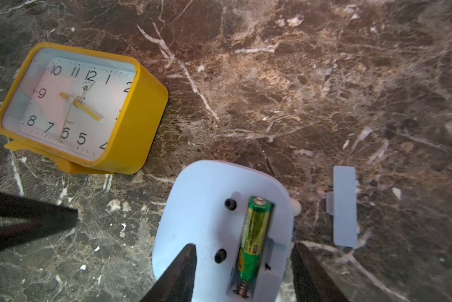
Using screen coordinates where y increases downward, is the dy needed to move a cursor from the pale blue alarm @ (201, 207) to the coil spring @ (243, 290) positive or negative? positive
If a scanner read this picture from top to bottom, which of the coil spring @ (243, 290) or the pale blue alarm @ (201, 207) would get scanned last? the coil spring
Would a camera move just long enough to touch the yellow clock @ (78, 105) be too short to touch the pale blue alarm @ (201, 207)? no
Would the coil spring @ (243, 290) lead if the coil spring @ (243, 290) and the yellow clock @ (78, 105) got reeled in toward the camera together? yes
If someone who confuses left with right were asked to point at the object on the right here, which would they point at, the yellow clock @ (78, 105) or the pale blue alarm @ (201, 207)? the yellow clock
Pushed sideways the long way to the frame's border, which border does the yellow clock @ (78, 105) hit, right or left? right
